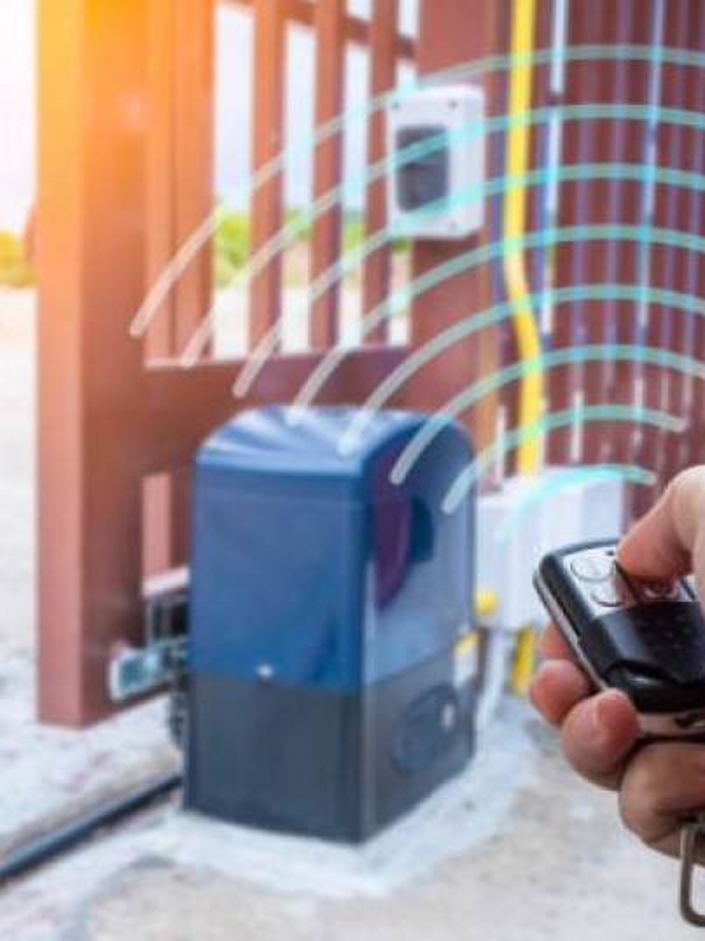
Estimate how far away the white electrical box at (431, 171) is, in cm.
250.8
